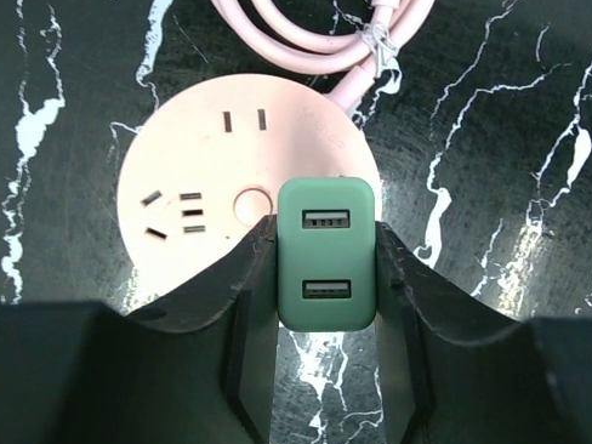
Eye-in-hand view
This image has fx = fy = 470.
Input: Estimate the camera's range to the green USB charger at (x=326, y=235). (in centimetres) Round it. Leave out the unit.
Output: 13
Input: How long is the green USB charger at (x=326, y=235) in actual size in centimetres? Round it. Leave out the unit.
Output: 4
